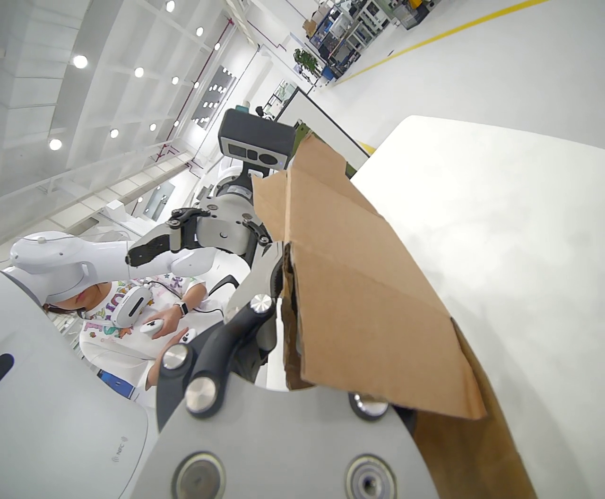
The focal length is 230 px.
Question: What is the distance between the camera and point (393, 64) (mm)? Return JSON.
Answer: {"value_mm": 2072}

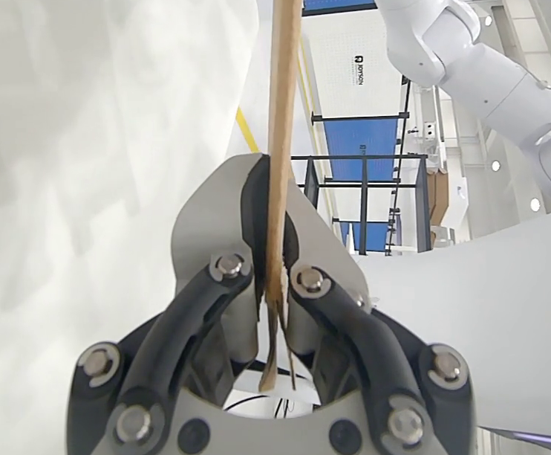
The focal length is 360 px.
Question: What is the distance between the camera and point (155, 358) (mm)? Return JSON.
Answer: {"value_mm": 72}

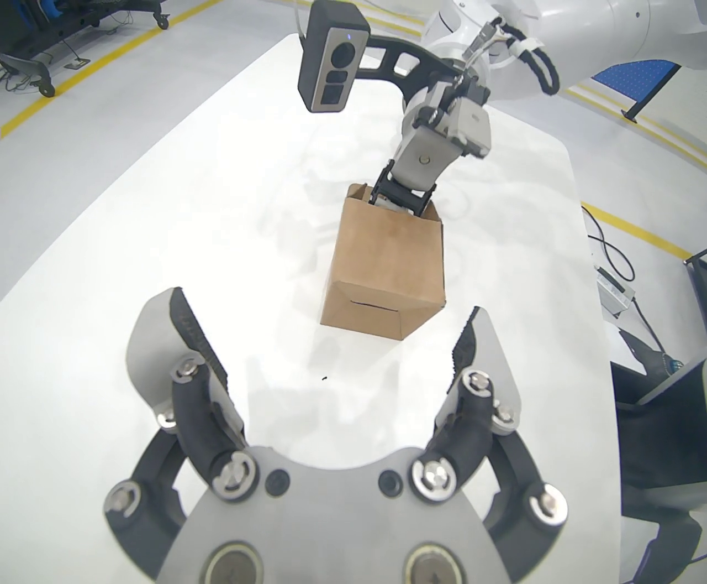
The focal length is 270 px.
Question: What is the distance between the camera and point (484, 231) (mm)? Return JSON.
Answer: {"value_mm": 342}

